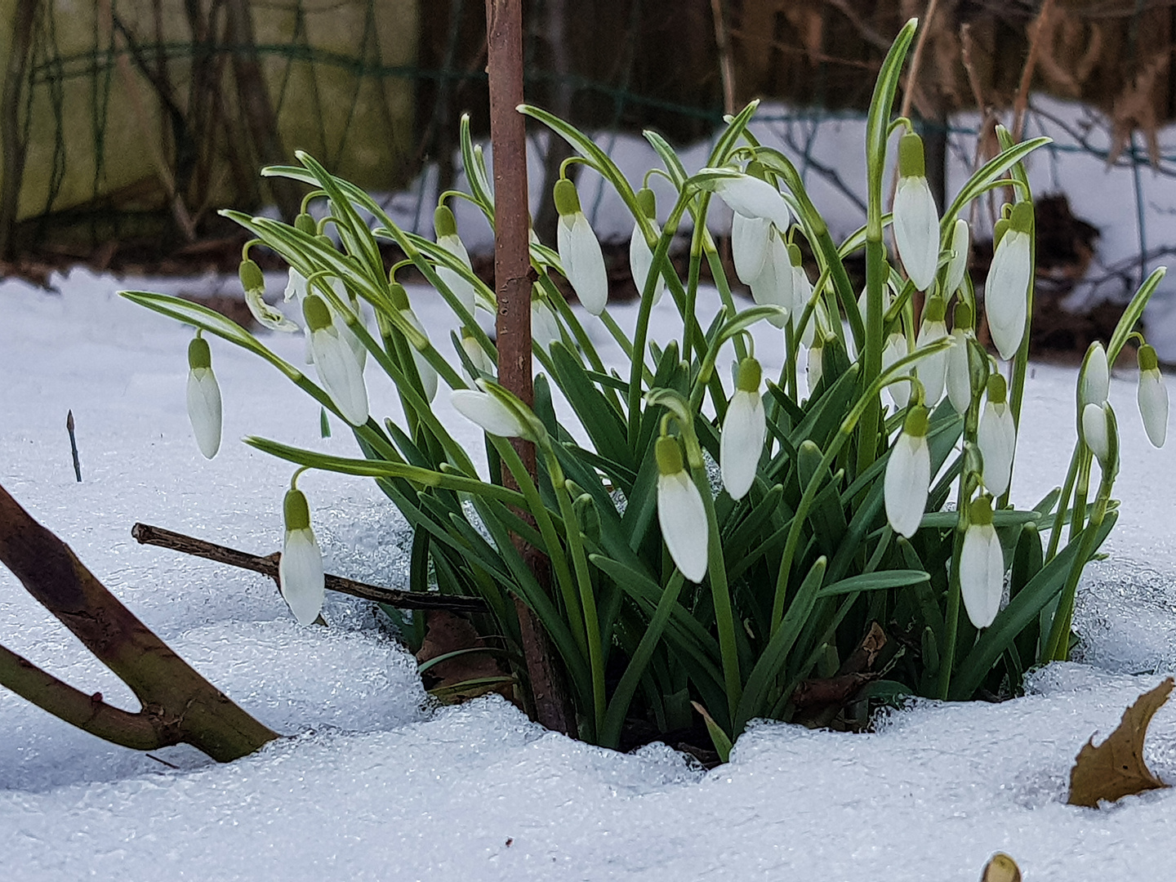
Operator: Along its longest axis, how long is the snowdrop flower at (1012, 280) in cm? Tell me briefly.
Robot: Roughly 2.5 centimetres.
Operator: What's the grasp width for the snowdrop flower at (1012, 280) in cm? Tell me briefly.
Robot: About 0.8 centimetres across.
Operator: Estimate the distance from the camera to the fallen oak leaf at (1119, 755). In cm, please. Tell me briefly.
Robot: It's roughly 29.6 centimetres from the lens.
